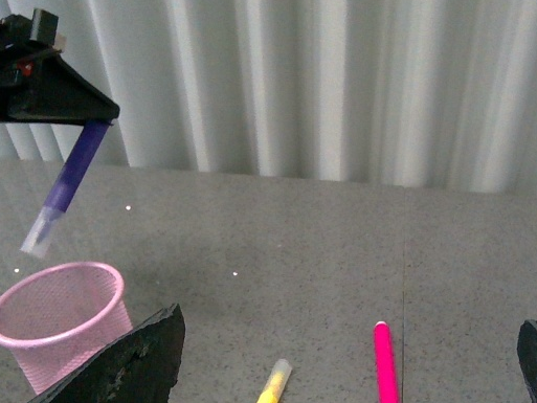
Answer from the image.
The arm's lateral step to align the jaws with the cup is 21.3 centimeters to the left.
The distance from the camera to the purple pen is 29.8 centimeters.
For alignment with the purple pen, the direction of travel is left.
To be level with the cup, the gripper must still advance 18.1 centimeters.
